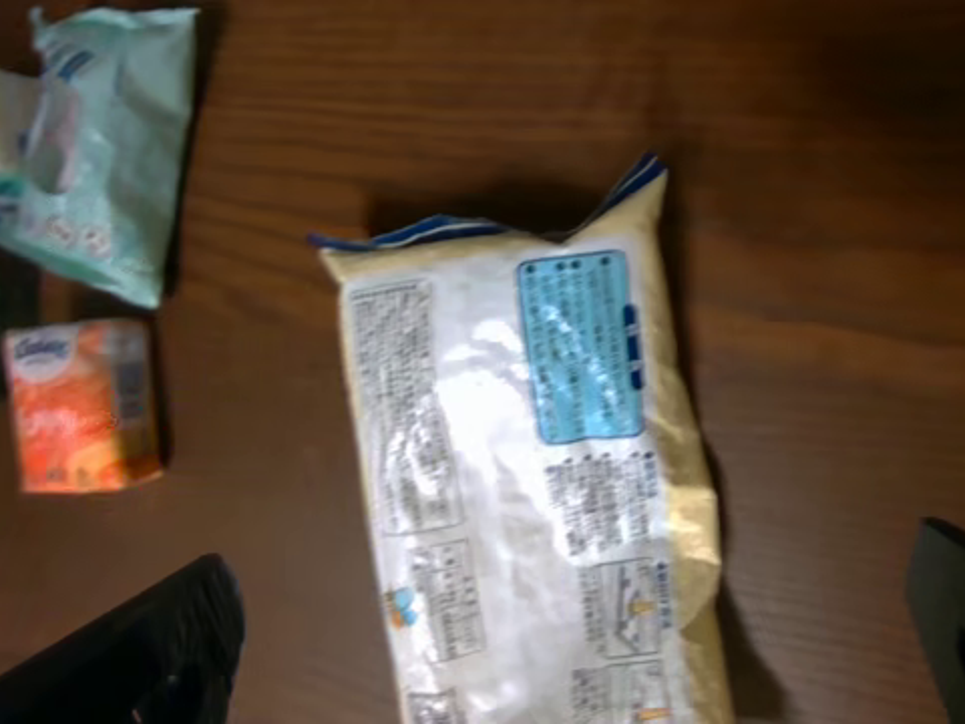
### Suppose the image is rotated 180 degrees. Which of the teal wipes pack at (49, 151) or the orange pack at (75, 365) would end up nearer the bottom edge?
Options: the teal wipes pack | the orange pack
the teal wipes pack

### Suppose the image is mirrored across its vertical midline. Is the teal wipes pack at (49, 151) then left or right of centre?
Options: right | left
right

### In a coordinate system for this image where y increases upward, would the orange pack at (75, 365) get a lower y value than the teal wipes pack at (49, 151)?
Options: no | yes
yes

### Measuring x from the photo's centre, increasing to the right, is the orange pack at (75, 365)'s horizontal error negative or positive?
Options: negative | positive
negative

